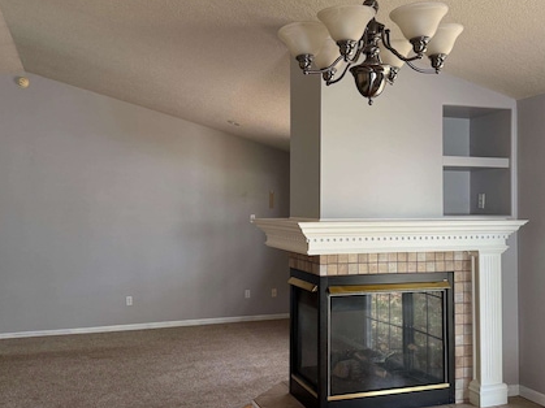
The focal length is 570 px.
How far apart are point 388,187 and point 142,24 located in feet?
6.74

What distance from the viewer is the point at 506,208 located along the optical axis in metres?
3.87

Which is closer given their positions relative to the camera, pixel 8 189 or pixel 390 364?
pixel 390 364

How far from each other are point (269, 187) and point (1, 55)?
11.7 ft

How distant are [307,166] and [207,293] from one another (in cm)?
419

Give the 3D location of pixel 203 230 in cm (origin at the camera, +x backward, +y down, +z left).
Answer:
(-757, 35, 90)

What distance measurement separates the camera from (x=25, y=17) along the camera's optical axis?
15.5 feet

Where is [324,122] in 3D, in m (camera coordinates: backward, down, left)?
(-3.52, -0.50, -0.32)

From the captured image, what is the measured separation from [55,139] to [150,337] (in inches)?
104

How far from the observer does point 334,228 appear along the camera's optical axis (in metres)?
3.31

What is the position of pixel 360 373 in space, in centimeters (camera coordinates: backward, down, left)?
(-353, 105, -55)

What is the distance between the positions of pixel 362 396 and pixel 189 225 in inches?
174

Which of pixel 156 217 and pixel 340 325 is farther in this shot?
pixel 156 217

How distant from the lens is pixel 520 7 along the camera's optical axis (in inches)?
102

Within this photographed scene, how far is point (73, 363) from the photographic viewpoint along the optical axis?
5.70 metres

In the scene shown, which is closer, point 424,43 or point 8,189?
point 424,43

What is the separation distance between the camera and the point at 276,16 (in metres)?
3.29

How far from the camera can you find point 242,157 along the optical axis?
25.5 feet

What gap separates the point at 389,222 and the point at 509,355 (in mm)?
1399

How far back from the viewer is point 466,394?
3.69 meters

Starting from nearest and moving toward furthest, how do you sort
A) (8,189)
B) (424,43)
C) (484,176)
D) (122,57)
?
(424,43), (484,176), (122,57), (8,189)

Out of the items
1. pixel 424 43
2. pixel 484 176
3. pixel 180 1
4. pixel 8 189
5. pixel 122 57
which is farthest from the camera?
pixel 8 189

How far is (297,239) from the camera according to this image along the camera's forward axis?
343 cm
